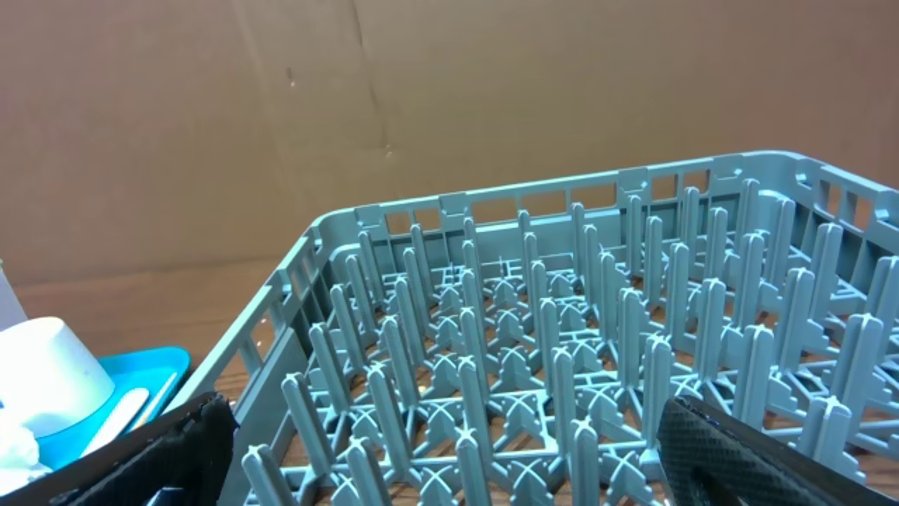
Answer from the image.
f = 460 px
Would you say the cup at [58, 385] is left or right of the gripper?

left

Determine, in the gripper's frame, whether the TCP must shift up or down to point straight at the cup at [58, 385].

down

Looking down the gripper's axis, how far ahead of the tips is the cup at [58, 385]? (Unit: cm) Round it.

approx. 23 cm

